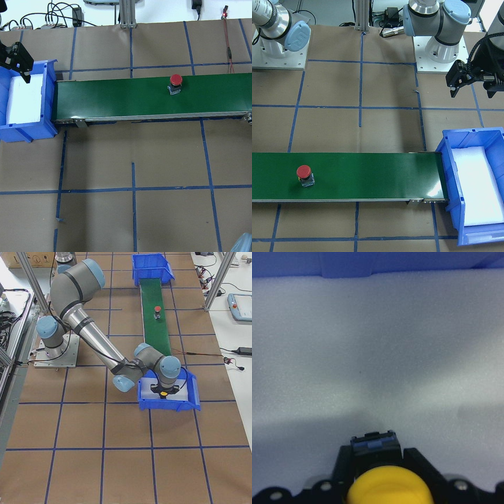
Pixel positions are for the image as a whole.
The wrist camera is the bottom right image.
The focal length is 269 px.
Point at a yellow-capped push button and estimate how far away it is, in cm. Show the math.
Location: (388, 489)
Opposite edges: (352, 484), (426, 484)
Span in pixels = 426 - 352 = 74 px
Physical span: about 3.1 cm
Distance from the camera = focal length * physical span / span in pixels = 269 * 3.1 / 74 = 11.3 cm
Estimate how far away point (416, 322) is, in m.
0.194
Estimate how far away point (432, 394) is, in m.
0.197
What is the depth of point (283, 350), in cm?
18.9
